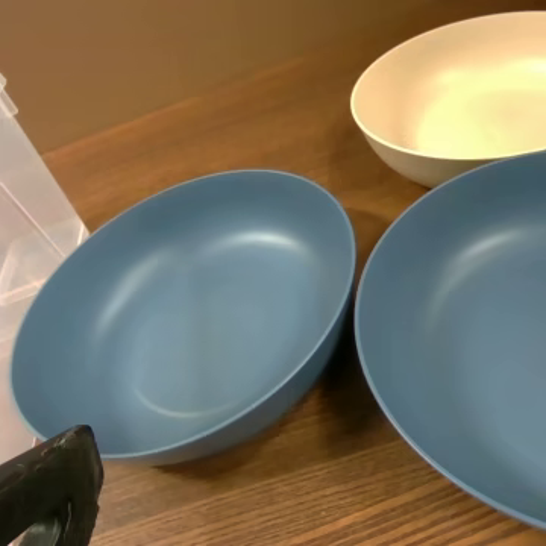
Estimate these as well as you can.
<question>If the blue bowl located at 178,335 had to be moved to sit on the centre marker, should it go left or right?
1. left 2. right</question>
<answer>2.</answer>
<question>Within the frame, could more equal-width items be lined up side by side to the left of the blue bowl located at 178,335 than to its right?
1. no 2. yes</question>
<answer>1.</answer>
